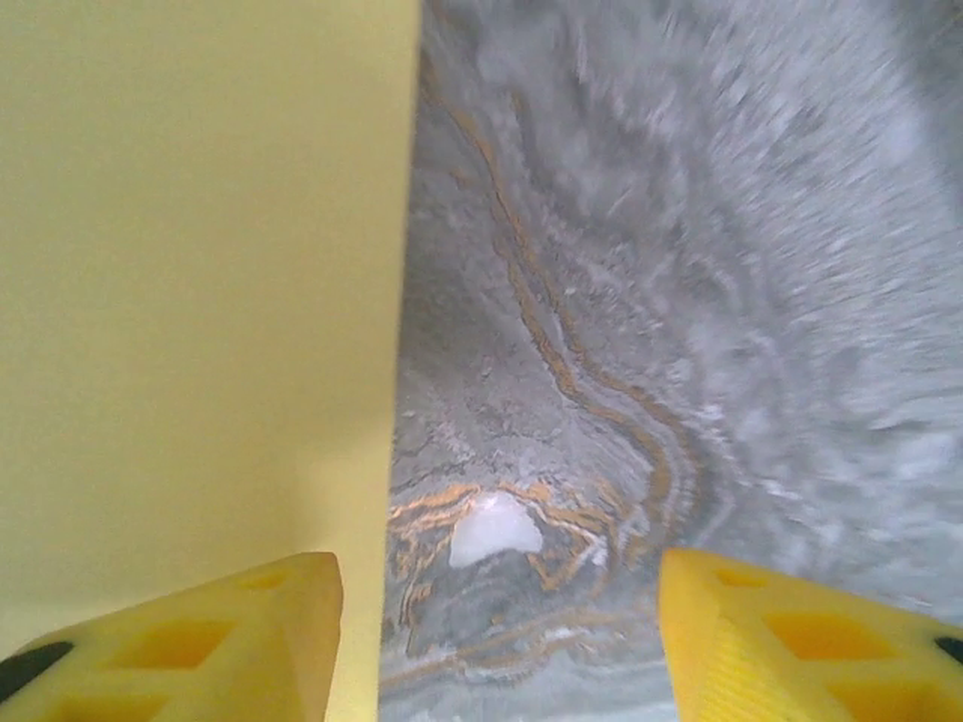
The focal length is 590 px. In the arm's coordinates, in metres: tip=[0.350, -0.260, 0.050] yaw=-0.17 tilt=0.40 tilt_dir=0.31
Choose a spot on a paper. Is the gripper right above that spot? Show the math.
Paper: pixel (197, 301)
Going straight down, the gripper lands at: (443, 495)
Error right in the image ≈ -0.040 m
Error up in the image ≈ 0.043 m
Image right, in the arm's axes = (cos(yaw), sin(yaw)) = (cos(-0.17), sin(-0.17)) = (0.986, -0.169)
Image up, in the arm's axes = (-sin(yaw), cos(yaw)) = (0.169, 0.986)
Move = error right × image right + error up × image up = -0.040 × (0.986, -0.169) + 0.043 × (0.169, 0.986) = (-0.032, 0.049) m
Goal = tip + move = (0.350, -0.260) + (-0.032, 0.049) = (0.318, -0.211) m
Length of the move = √((-0.032)² + 0.049²) = 0.059 m
Lined up (within 0.02 m)? 0.059 ≥ 0.02, so no
